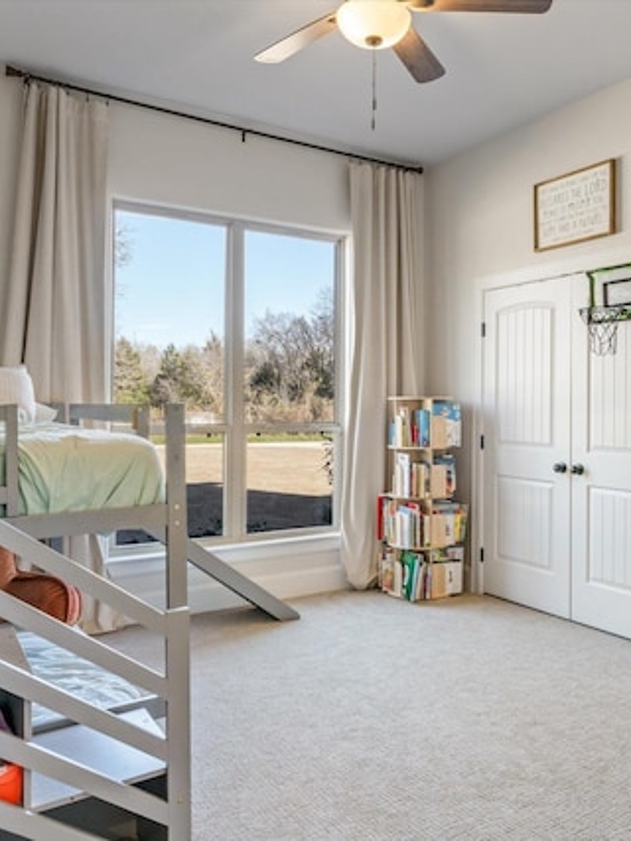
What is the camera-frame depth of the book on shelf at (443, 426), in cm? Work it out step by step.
Edge pixels: (444, 398), (445, 448)
Real span across the line of sight ≈ 32.2 cm
Span in the image = √((445 − 444)² + (448 − 398)²) = 50 px
Focal length ≈ 710 px
Distance from the camera = focal length × real span ÷ span in the image = 710 × 32.2 ÷ 50 = 457.2 cm
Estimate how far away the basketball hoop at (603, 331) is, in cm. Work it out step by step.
Edge pixels: (600, 307), (600, 357)
Real span across the line of sight ≈ 27.4 cm
Span in the image = 357 − 307 = 50 px
Distance from the camera = focal length × real span ÷ span in the image = 710 × 27.4 ÷ 50 = 389.1 cm
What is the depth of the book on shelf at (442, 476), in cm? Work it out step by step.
Edge pixels: (443, 454), (442, 498)
Real span across the line of sight ≈ 28.5 cm
Span in the image = √((443 − 442)² + (498 − 454)²) = 44 px
Distance from the camera = focal length × real span ÷ span in the image = 710 × 28.5 ÷ 44 = 459.9 cm
